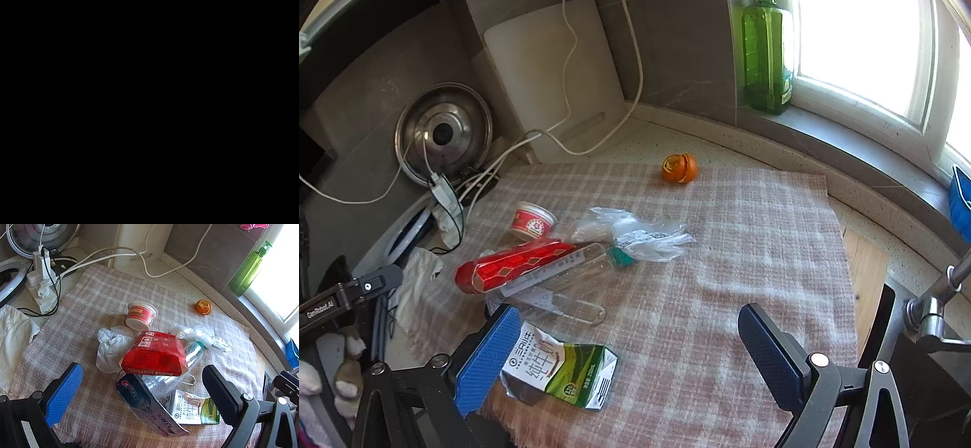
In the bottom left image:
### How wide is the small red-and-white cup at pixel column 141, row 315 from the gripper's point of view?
6.0 centimeters, roughly.

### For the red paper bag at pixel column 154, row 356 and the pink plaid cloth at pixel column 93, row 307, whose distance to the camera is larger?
Farther: the pink plaid cloth

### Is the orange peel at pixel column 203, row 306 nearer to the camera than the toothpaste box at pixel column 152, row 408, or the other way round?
The toothpaste box, I think.

